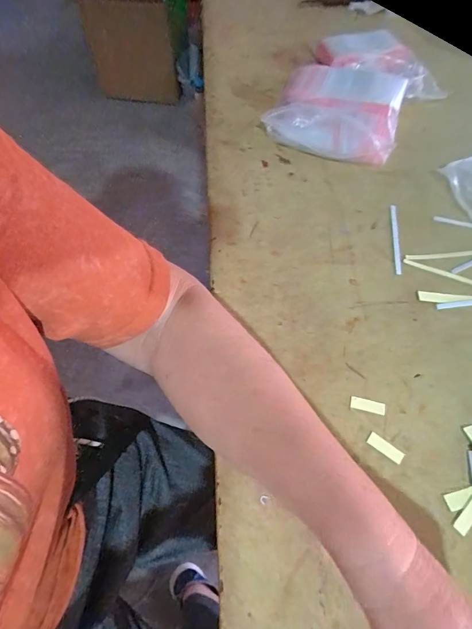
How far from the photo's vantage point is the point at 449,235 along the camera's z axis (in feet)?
1.28

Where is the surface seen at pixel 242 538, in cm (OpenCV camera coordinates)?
(0.4, 15.7, 25.8)

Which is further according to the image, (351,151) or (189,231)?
(189,231)

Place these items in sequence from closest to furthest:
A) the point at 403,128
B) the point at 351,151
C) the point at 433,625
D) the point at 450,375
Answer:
the point at 433,625, the point at 450,375, the point at 351,151, the point at 403,128

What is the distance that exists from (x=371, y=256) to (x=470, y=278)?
0.10 meters

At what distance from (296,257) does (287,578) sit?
0.893 ft

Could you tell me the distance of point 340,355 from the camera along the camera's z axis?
0.33m

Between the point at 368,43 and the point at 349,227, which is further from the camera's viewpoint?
the point at 368,43

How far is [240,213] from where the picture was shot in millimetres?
409

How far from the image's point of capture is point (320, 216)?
15.99 inches

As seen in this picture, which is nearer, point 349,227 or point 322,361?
point 322,361

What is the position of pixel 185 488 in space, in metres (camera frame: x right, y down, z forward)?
(-0.063, 0.218, 0.461)

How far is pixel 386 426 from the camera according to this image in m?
0.30

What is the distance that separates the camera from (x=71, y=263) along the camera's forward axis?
0.22 metres

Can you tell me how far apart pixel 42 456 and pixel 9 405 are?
0.05 m

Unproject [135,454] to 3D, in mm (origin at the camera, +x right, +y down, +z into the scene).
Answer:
(-119, 166, 436)

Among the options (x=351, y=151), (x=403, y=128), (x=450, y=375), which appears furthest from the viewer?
(x=403, y=128)

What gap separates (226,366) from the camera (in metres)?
0.24

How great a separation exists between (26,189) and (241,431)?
186 millimetres

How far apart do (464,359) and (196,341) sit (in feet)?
0.79

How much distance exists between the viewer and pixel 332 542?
0.18 meters

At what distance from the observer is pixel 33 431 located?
9.57 inches

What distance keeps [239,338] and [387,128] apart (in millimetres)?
374
